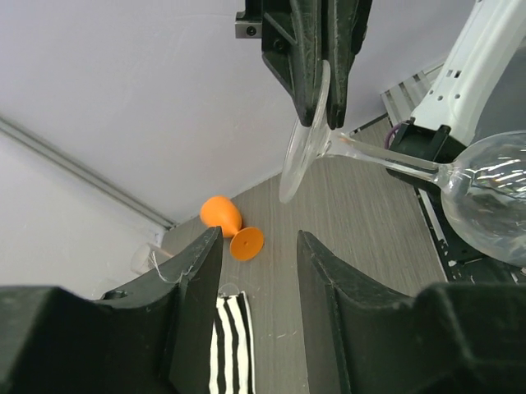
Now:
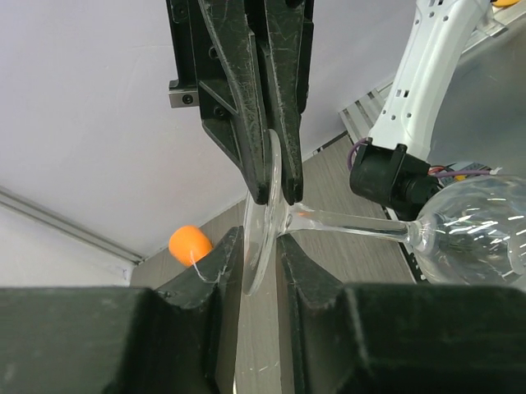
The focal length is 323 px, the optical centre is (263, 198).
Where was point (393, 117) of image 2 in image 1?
[440, 98]
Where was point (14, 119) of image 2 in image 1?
[68, 81]
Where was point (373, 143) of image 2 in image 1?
[415, 123]
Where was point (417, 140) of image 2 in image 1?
[462, 123]
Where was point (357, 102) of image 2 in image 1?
[401, 84]
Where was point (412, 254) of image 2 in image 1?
[441, 240]
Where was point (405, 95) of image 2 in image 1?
[456, 76]
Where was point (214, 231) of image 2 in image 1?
[245, 203]
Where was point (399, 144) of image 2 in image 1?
[442, 125]
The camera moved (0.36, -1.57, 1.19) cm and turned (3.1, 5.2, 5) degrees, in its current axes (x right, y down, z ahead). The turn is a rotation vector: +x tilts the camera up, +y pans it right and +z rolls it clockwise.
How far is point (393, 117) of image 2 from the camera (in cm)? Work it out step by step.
Same point in image 1: (440, 98)
Lens distortion: small
Without the rotation = (440, 98) rotated by (-3.1, -5.2, -5) degrees = (393, 108)
Parallax in y = 108 - 117 = -9 px, too small to triangulate
Estimated depth: about 38.8 cm
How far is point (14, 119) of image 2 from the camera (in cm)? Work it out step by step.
Same point in image 1: (68, 81)
Lens distortion: small
Without the rotation = (68, 81) rotated by (-3.1, -5.2, -5) degrees = (20, 113)
Parallax in x = 20 - 14 = 6 px, too small to triangulate
Estimated depth: about 62.8 cm
